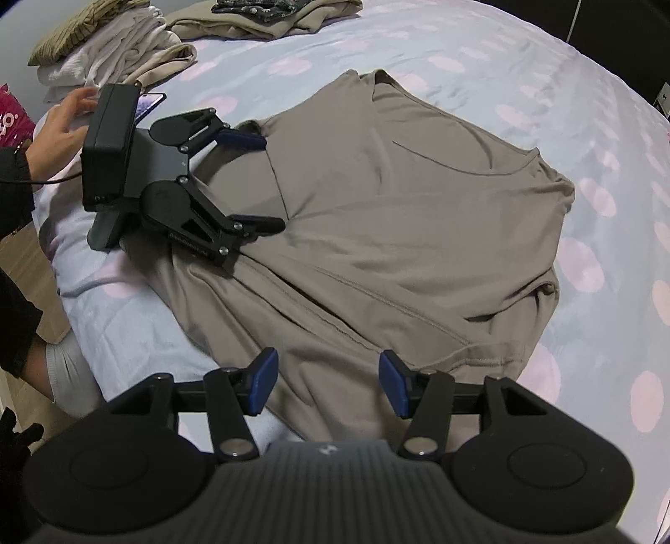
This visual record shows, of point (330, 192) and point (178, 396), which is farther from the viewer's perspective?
point (330, 192)

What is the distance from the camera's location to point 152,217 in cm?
20.9

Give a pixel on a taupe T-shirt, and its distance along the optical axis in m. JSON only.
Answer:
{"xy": [419, 200], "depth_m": 0.279}

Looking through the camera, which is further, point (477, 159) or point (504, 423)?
point (477, 159)

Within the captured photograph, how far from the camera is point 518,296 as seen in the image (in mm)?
232

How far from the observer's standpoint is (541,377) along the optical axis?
0.680ft

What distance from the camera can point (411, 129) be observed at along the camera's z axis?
13.21 inches

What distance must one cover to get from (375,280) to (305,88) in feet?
1.033

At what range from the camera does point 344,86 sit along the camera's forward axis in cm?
36.2

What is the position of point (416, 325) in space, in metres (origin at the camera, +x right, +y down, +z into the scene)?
(0.061, 0.033, 0.224)

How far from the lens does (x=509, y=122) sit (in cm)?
36.2

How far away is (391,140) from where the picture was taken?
0.322m

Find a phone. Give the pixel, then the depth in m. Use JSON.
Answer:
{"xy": [150, 101], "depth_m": 0.394}

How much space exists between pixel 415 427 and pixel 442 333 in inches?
6.55

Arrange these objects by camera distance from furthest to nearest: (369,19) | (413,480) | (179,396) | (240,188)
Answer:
(369,19)
(240,188)
(179,396)
(413,480)

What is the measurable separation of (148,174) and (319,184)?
6.27 inches

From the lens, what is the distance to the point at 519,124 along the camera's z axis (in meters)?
0.363

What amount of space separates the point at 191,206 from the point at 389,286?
0.177 m

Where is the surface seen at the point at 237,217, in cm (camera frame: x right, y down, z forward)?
(-8.1, -5.4, 25.2)
